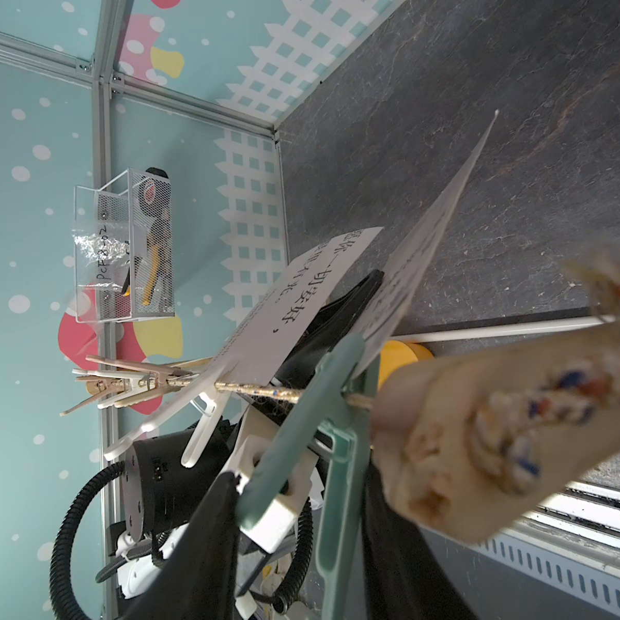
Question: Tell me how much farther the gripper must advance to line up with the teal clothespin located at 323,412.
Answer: About 0.9 centimeters.

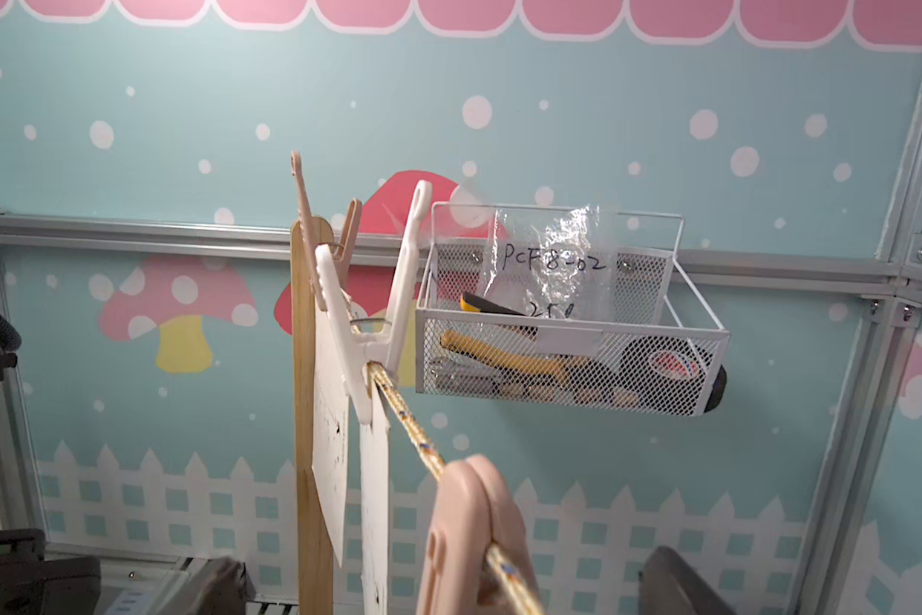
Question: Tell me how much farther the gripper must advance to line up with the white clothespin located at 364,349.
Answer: About 8.2 centimeters.

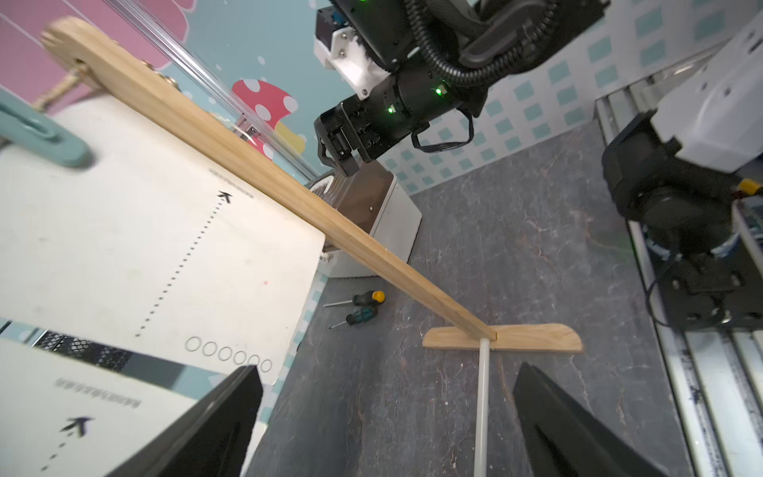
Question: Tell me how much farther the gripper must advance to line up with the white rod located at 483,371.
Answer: About 17.0 centimeters.

